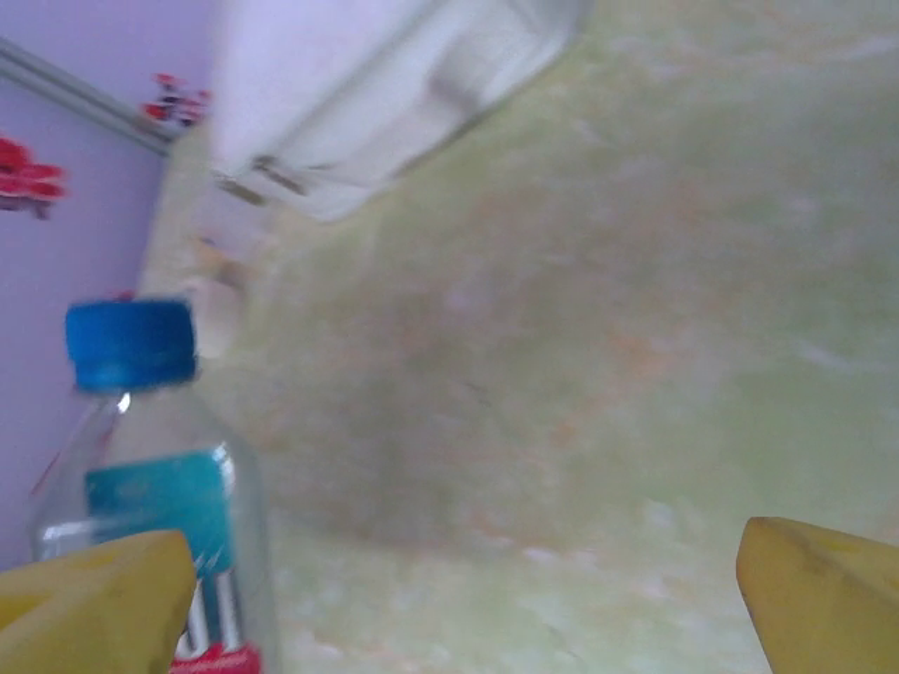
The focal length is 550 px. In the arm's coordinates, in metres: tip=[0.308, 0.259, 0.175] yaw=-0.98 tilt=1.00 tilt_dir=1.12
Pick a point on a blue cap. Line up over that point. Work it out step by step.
Blue cap: at (127, 344)
Where the gripper would land: (723, 548)
Offset right in the picture ~ -0.082 m
Offset up in the picture ~ 0.050 m
Picture right, in the arm's axes = (cos(yaw), sin(yaw)) = (cos(-0.98), sin(-0.98)) = (0.557, -0.830)
Picture up, in the arm's axes = (-sin(yaw), cos(yaw)) = (0.830, 0.557)
Move = offset right * picture right + offset up * picture up = -0.082 * (0.557, -0.830) + 0.050 * (0.830, 0.557) = (-0.004, 0.096) m
Goal = tip + move = (0.308, 0.259) + (-0.004, 0.096) = (0.304, 0.355) m
Distance to move = sqrt((-0.004)**2 + 0.096**2) = 0.096 m
Already lined up (within 0.02 m)? 0.096 >= 0.02, so no
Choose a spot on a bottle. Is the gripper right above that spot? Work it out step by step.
Bottle: at (151, 462)
Where the gripper would land: (723, 548)
Offset right in the picture ~ -0.096 m
Offset up in the picture ~ 0.024 m
Picture right, in the arm's axes = (cos(yaw), sin(yaw)) = (cos(-0.98), sin(-0.98)) = (0.557, -0.830)
Picture up, in the arm's axes = (-sin(yaw), cos(yaw)) = (0.830, 0.557)
Move = offset right * picture right + offset up * picture up = -0.096 * (0.557, -0.830) + 0.024 * (0.830, 0.557) = (-0.034, 0.093) m
Goal = tip + move = (0.308, 0.259) + (-0.034, 0.093) = (0.274, 0.352) m
Distance to move = sqrt((-0.034)**2 + 0.093**2) = 0.099 m
Lined up (within 0.02 m)? 0.099 >= 0.02, so no
